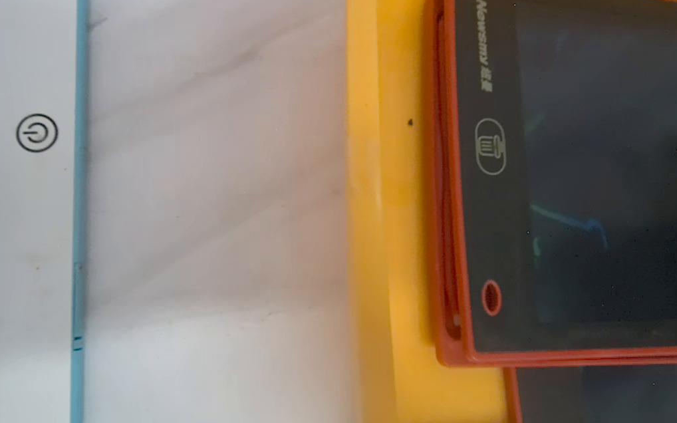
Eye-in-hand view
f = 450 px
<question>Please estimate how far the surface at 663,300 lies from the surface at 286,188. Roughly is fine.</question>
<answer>0.15 meters.</answer>
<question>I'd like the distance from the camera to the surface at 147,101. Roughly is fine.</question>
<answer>0.17 meters.</answer>
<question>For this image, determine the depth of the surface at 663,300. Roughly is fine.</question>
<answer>0.17 meters.</answer>
